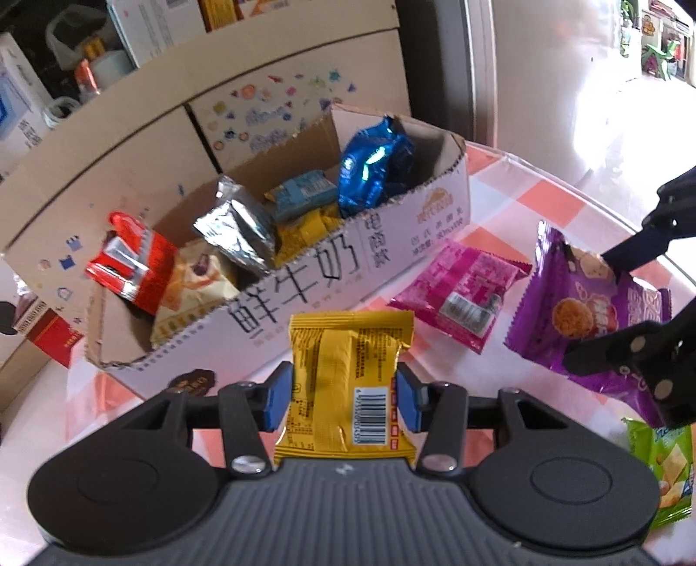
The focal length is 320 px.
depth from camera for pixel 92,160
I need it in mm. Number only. 217
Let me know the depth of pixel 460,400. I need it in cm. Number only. 8.9
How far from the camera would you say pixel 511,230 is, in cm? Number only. 24.4
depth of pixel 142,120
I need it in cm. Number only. 22.7
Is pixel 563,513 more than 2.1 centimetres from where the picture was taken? Yep.
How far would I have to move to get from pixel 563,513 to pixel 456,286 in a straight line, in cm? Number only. 17.4
